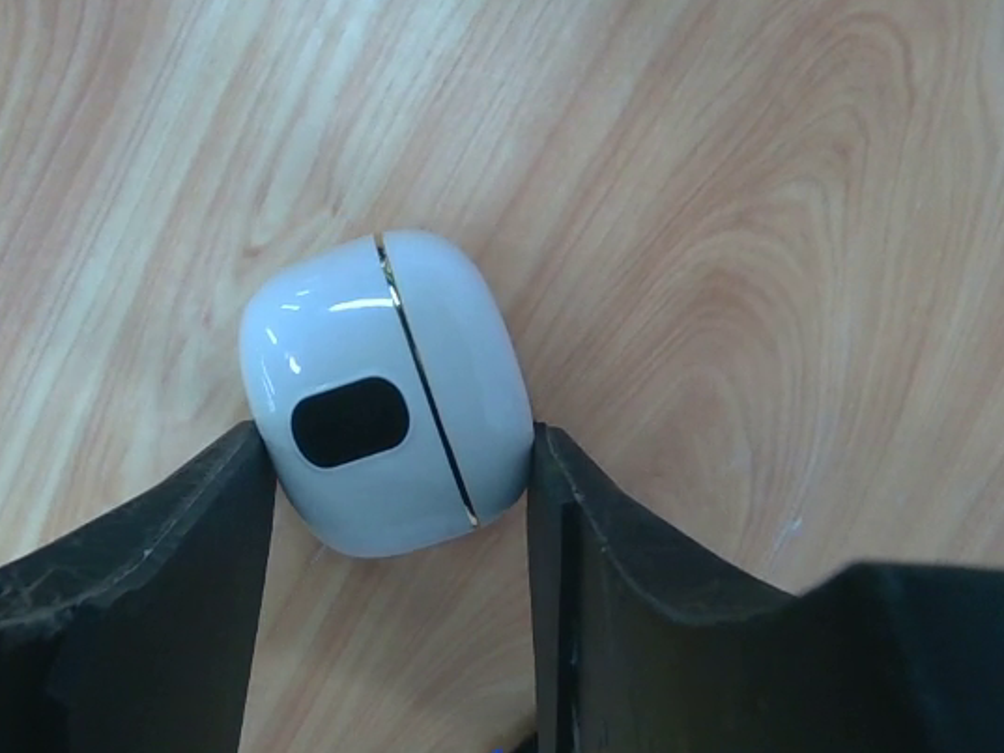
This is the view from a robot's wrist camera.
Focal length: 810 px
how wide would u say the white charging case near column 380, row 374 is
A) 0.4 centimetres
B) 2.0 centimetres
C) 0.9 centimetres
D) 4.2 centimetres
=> D) 4.2 centimetres
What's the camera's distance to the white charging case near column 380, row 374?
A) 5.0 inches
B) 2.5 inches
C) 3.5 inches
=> A) 5.0 inches
